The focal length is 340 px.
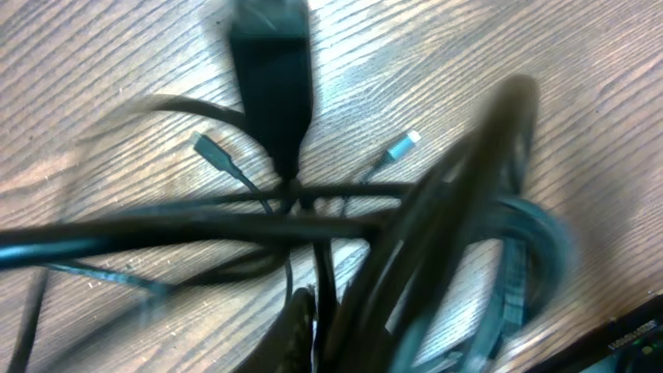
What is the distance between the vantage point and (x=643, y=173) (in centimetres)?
28.7

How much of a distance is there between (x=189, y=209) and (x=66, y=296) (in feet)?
0.39

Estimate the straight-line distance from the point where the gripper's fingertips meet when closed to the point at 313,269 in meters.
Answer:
0.18

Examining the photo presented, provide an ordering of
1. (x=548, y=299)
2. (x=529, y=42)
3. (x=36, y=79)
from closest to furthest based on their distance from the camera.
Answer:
(x=36, y=79) → (x=529, y=42) → (x=548, y=299)

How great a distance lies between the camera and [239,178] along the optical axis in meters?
0.25

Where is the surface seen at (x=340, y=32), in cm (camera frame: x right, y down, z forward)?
(0.6, -11.1, 24.2)

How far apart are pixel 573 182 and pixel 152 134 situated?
33.7 centimetres

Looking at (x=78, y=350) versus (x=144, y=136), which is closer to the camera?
(x=144, y=136)

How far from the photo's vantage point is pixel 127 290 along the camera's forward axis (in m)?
0.26

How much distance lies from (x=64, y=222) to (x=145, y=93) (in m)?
0.11

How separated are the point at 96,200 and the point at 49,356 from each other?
0.443ft

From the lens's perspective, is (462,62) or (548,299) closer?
(462,62)

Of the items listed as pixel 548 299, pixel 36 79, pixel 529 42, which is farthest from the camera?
pixel 548 299

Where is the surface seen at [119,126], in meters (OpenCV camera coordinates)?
(-0.152, -0.043, 0.239)

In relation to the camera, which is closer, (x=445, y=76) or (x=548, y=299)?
(x=445, y=76)

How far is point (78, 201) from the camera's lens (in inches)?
9.65

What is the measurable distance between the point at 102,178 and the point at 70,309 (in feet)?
0.35

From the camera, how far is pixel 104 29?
0.23 m

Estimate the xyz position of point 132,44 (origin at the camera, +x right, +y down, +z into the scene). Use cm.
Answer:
(-13.8, -9.9, 23.0)

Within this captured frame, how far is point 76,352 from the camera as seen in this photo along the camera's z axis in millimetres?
265

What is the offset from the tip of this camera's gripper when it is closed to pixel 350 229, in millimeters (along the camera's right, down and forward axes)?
(15, -1, 165)

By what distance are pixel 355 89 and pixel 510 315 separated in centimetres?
23.9

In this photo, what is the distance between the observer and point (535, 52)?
0.26 m

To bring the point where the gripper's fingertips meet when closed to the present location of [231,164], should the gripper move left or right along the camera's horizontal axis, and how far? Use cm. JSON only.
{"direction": "left", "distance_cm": 7.4}

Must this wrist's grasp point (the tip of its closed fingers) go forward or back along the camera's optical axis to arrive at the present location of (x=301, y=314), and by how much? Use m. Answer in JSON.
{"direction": "back", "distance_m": 0.019}

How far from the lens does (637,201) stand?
0.956ft

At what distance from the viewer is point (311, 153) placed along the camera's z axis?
25.6 cm
